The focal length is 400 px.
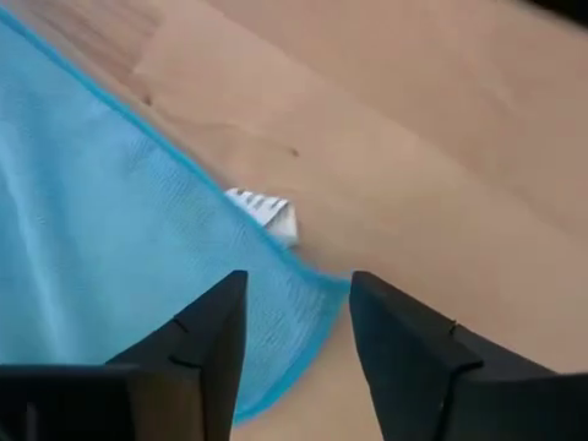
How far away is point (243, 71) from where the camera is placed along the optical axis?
0.499 ft

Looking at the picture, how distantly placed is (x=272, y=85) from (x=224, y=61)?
2.3 centimetres

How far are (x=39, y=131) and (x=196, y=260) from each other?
0.10m

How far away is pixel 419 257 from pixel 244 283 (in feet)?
0.21

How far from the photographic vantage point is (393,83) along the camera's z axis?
13.5 cm

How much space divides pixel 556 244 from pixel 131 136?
159mm

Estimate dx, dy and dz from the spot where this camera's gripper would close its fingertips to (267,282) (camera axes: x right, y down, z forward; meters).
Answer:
(-0.012, 0.002, 0.035)

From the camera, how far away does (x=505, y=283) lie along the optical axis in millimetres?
123

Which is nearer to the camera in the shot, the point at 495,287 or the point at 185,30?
the point at 495,287

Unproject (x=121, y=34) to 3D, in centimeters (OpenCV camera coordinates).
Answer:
(-7.7, -8.2, 17.1)

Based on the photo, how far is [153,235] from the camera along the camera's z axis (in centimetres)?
16.1

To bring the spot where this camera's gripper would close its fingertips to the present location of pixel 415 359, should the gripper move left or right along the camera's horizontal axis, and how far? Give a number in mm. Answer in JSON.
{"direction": "right", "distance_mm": 19}

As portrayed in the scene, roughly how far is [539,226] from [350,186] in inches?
2.24

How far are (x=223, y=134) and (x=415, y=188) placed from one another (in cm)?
7.4

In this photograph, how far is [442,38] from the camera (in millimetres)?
132

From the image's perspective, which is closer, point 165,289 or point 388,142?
point 388,142

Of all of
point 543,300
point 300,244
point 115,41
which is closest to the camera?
point 543,300

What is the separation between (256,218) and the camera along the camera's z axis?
14.7 centimetres

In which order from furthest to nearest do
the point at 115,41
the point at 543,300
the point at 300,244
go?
the point at 115,41
the point at 300,244
the point at 543,300

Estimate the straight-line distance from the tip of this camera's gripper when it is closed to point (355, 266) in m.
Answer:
0.03

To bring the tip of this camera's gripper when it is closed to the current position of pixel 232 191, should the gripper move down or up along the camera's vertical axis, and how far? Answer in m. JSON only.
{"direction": "up", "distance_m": 0.031}

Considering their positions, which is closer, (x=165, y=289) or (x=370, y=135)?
(x=370, y=135)

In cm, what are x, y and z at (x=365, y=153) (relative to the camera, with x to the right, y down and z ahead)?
(2.4, -2.3, 13.7)

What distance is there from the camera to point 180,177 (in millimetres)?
158

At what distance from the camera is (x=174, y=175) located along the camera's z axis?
0.16 m

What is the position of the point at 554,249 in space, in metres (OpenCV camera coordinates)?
(0.075, 0.008, 0.120)

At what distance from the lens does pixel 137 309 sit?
16.2cm
